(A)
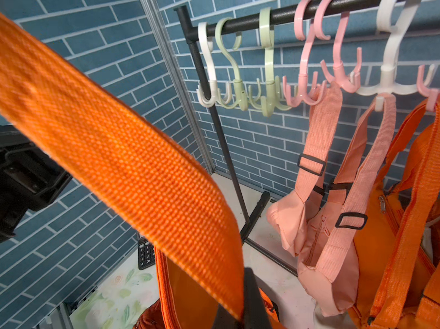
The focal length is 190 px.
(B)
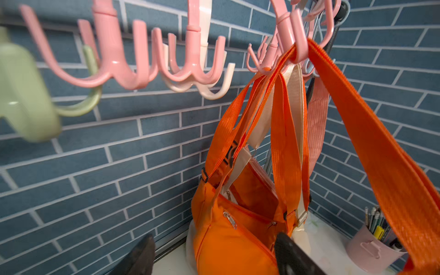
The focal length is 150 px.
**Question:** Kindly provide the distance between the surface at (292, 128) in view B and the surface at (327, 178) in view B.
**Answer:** 54.3cm.

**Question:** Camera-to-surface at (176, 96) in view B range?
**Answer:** 33.5cm.

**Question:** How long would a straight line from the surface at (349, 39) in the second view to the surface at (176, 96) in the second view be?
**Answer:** 56.6cm.

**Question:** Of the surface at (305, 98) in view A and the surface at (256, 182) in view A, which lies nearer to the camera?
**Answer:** The surface at (305, 98) in view A.

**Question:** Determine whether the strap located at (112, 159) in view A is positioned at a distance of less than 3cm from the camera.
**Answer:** No.

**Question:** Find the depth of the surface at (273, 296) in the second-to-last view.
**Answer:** 49.7cm.

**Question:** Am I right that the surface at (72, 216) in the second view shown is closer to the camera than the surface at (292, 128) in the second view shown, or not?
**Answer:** No.

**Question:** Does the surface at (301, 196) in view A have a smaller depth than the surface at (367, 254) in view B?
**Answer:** Yes.

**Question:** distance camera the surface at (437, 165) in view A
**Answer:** 18.4cm.

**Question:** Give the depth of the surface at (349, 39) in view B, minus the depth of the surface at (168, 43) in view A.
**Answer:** -19.4cm.

